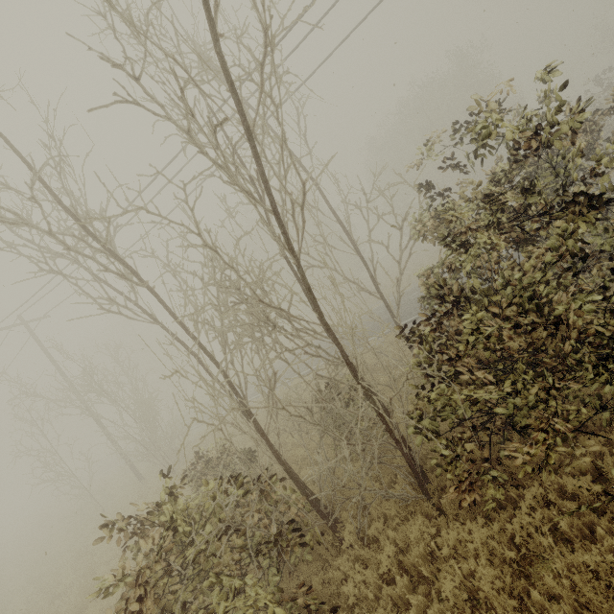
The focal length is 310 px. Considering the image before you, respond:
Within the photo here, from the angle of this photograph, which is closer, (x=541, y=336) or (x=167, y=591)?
(x=541, y=336)

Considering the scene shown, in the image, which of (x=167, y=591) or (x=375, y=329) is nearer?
(x=167, y=591)

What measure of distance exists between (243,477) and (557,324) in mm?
5760

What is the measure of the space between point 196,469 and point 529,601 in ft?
26.8

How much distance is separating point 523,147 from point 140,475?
891 inches

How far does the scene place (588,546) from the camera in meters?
4.03

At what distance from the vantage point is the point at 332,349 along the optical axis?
20.1 meters

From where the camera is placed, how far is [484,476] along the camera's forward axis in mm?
5281

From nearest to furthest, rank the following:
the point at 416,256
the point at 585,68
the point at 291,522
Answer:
the point at 291,522 → the point at 416,256 → the point at 585,68

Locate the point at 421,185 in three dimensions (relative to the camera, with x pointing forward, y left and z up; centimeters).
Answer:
(644, -241, 255)

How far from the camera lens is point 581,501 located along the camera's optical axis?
14.7 ft

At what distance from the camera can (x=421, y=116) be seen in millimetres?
31250

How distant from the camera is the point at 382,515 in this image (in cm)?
639

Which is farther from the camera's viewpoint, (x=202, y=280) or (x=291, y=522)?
(x=202, y=280)

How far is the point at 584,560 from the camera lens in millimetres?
3830

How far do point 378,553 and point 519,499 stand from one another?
260 cm

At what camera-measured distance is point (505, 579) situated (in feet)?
13.3

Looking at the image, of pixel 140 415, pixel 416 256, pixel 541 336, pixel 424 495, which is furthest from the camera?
pixel 416 256

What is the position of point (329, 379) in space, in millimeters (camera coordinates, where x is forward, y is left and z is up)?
(6309, -463, -1488)

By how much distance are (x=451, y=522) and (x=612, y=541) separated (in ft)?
6.96
